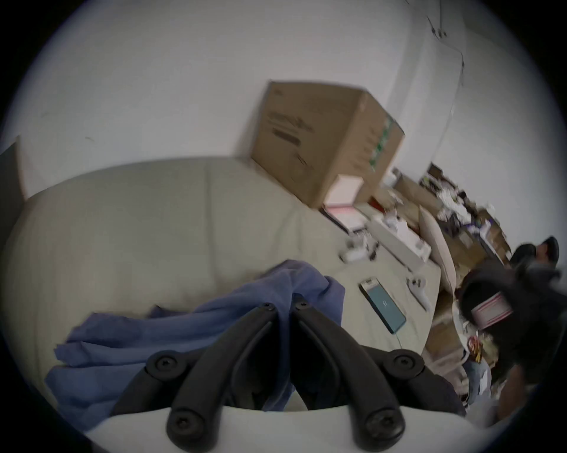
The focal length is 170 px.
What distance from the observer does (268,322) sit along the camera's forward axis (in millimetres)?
78

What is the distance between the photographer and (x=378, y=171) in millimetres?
747

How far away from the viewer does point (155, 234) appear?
12.76 inches

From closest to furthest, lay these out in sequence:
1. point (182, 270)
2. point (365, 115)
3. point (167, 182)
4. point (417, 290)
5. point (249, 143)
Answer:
point (182, 270) → point (417, 290) → point (365, 115) → point (167, 182) → point (249, 143)

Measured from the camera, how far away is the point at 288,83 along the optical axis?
610 mm

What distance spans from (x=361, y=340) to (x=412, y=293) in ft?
0.987

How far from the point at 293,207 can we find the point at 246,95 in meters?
0.691

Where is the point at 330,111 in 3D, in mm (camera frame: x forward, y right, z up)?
(487, 166, 410)

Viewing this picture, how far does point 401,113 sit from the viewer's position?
1.325 metres

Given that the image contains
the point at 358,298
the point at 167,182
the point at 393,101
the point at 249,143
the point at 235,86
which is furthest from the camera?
the point at 393,101

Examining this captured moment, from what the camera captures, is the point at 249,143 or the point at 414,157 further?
the point at 414,157

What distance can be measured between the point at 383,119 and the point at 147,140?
105.7cm

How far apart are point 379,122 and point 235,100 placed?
2.342 feet

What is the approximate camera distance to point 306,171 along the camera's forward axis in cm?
63.4

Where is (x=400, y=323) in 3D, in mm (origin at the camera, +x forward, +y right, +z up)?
(314, 296, -246)

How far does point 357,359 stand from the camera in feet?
0.151

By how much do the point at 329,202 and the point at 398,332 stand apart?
1.722 feet

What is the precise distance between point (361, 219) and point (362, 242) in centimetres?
25.5

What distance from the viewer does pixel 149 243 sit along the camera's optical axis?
0.300 meters

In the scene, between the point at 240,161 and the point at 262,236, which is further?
the point at 240,161

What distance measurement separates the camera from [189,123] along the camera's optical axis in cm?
64.7

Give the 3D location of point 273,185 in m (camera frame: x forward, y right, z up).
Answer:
(0.723, -0.047, 0.185)

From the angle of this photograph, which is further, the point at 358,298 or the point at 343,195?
the point at 343,195
